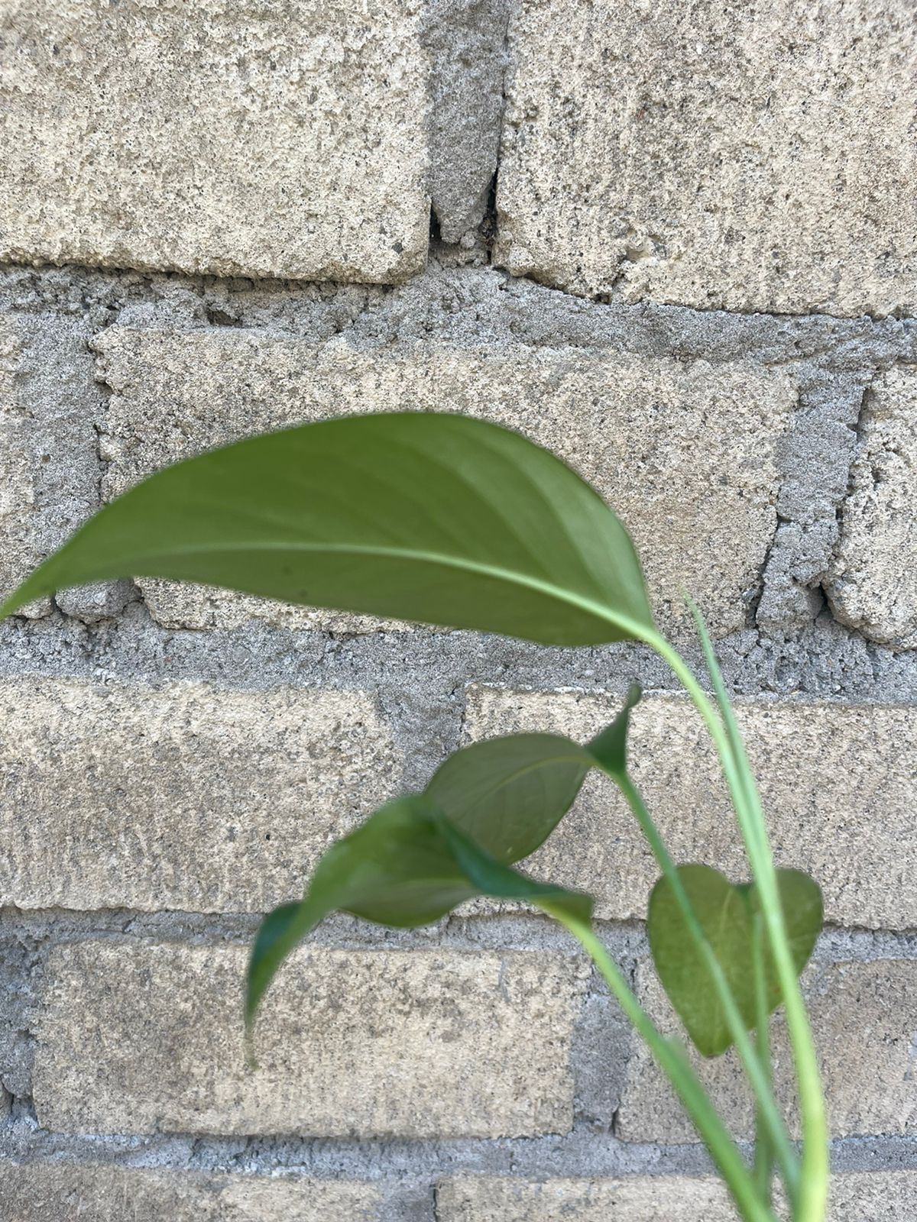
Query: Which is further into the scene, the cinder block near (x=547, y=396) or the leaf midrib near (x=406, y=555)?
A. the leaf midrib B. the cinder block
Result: B
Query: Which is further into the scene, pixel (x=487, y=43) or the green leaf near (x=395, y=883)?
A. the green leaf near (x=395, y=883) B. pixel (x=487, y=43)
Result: B
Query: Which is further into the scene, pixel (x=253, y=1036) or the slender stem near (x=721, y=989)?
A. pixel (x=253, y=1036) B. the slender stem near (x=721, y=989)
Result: A
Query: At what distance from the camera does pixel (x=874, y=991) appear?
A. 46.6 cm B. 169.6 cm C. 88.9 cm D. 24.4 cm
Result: A
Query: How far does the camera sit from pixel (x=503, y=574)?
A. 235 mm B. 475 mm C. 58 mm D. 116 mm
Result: A
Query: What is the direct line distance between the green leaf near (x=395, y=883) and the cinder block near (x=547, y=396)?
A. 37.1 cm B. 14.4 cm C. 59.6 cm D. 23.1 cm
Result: D
